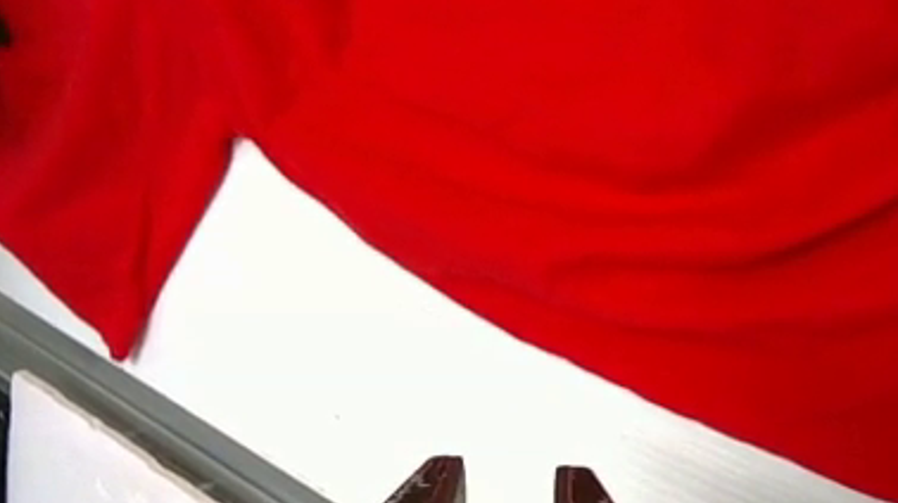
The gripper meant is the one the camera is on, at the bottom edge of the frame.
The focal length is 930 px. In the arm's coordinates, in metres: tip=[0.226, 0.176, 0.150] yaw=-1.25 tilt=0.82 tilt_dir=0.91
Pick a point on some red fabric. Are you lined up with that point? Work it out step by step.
Red fabric: at (870, 126)
Going straight down, the gripper lands at: (775, 344)
Error right in the picture: about 0.023 m
Error up in the picture: about 0.059 m
Picture right, in the arm's axes = (cos(yaw), sin(yaw)) = (cos(-1.25), sin(-1.25)) = (0.315, -0.949)
Picture up, in the arm's axes = (-sin(yaw), cos(yaw)) = (0.949, 0.315)
Move = error right * picture right + error up * picture up = 0.023 * (0.315, -0.949) + 0.059 * (0.949, 0.315) = (0.063, -0.003) m
Target = tip + move = (0.226, 0.176) + (0.063, -0.003) = (0.289, 0.173) m
Length of the move = sqrt(0.063^2 + (-0.003)^2) = 0.063 m
Lined up (within 0.02 m)? 0.063 >= 0.02, so no
